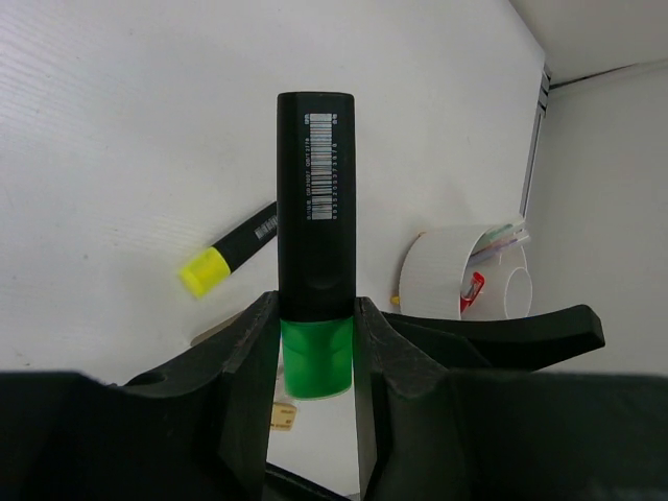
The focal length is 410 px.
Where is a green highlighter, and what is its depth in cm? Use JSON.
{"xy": [316, 120], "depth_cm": 12.3}
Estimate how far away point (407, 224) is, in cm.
47.8
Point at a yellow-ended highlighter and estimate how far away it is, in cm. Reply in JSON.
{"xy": [214, 265], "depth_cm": 30.8}
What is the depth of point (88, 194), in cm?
26.4
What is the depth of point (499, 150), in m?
0.611
